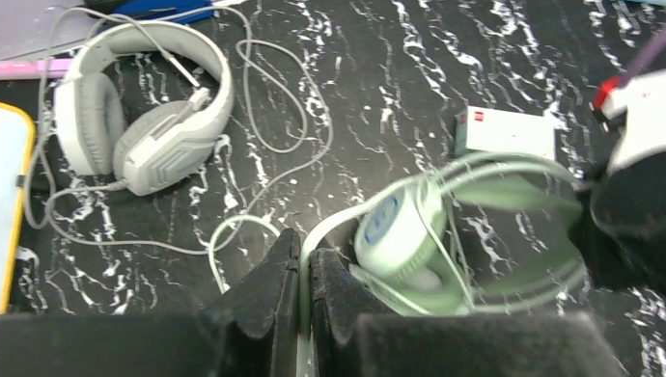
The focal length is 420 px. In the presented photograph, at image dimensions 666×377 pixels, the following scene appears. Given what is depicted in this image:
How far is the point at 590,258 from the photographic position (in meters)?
0.33

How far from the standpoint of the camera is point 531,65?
23.03 inches

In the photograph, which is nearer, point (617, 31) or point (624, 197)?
point (624, 197)

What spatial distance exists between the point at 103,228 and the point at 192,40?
9.75 inches

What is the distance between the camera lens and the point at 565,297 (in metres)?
0.53

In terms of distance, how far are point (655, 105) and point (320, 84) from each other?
1.173ft

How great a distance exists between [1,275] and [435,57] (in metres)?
0.58

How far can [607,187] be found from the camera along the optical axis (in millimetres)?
235

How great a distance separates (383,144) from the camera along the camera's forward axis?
53.8cm

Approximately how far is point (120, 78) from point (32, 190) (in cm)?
17.0

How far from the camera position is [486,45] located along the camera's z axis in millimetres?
583

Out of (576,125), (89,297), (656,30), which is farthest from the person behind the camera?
(656,30)

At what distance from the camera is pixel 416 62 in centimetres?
56.5

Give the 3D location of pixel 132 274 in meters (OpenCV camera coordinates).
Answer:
(-0.233, 0.100, 0.472)

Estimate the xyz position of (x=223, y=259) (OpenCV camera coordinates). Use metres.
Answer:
(-0.130, 0.084, 0.487)

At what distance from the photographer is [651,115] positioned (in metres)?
0.27

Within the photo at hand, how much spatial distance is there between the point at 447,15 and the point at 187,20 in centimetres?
35.2

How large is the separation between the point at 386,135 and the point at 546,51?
264 millimetres

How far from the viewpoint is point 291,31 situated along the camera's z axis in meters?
0.55

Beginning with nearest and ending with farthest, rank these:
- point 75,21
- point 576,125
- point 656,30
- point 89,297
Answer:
point 89,297 < point 75,21 < point 576,125 < point 656,30

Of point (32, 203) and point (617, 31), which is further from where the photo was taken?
point (617, 31)

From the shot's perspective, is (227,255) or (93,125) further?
(227,255)

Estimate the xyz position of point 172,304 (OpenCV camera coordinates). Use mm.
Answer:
(-186, 134, 471)
